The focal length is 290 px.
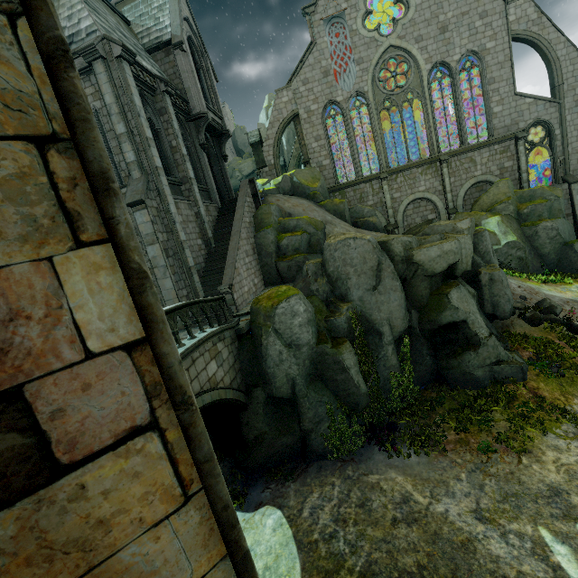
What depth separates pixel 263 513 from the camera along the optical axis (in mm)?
10164

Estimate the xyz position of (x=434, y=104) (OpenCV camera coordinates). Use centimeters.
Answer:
(1706, -2161, 3381)

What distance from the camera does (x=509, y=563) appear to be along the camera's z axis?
23.2 feet

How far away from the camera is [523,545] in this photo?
24.2 ft

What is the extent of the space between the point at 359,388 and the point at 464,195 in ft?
71.0

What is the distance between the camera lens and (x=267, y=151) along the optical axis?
87.7 feet

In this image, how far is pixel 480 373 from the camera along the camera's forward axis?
1251cm

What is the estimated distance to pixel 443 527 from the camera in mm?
8219

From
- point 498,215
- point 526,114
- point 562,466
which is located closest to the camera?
point 562,466

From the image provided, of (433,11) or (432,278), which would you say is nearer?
(432,278)

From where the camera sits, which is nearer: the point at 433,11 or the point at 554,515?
the point at 554,515

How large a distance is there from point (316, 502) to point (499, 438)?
6880 mm

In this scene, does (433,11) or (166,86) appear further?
(433,11)

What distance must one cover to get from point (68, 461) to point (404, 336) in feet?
44.4

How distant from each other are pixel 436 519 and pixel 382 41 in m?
30.9

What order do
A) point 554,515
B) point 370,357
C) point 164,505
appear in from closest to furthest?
point 164,505
point 554,515
point 370,357

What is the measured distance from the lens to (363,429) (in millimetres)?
12172

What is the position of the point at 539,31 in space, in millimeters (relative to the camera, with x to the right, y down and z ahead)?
(18739, -19280, 21609)

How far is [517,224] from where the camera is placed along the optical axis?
70.3ft

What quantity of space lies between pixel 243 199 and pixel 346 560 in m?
17.1

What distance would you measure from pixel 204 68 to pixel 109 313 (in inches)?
1021

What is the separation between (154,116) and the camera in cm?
1541

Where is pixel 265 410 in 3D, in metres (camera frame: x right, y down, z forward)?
(-0.93, 4.70, 11.19)
